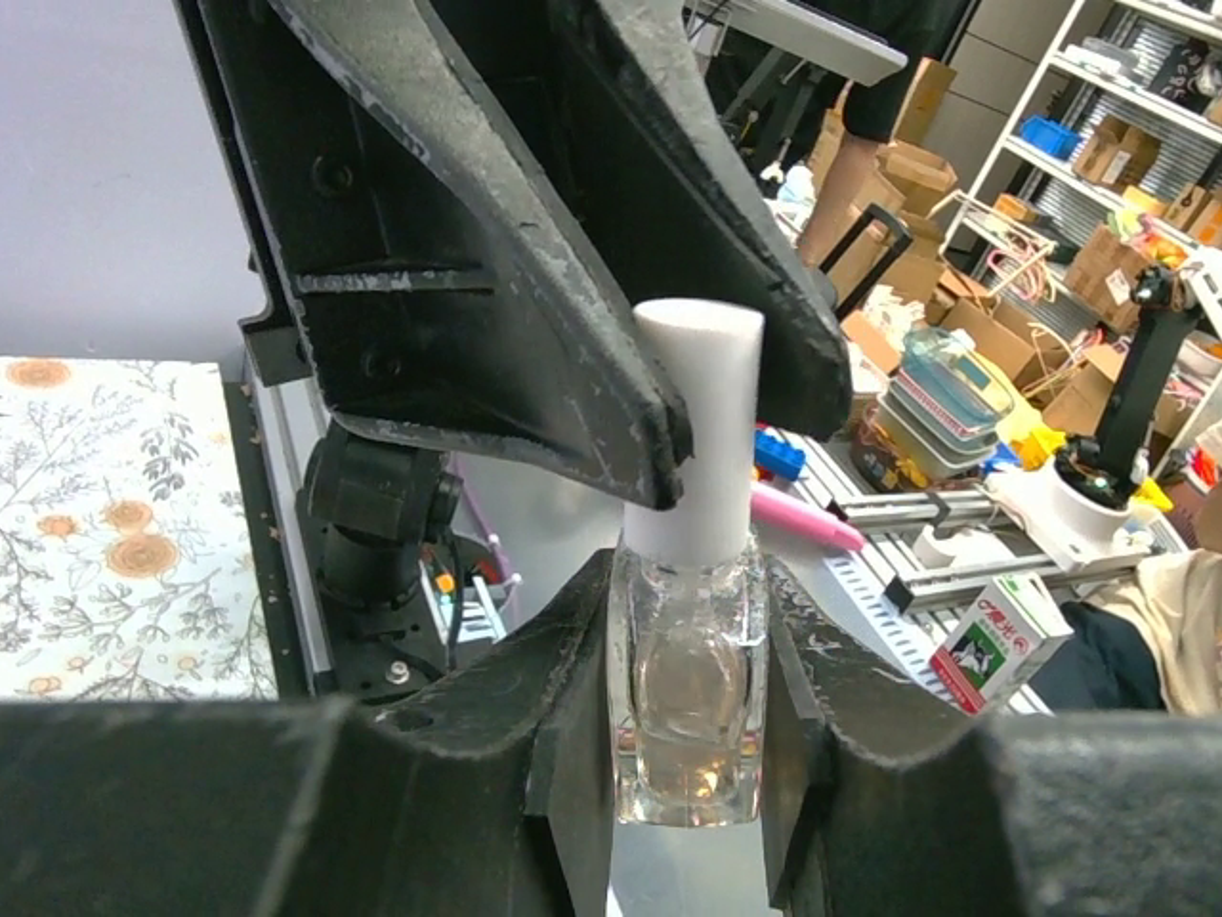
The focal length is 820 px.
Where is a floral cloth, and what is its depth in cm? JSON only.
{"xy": [67, 543], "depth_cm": 52.4}
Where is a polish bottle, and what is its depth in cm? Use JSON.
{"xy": [686, 574], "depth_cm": 10.8}
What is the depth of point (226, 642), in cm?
51.1
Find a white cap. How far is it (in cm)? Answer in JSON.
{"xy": [703, 335], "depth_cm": 9.4}
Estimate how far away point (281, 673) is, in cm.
51.0
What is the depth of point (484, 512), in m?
0.683
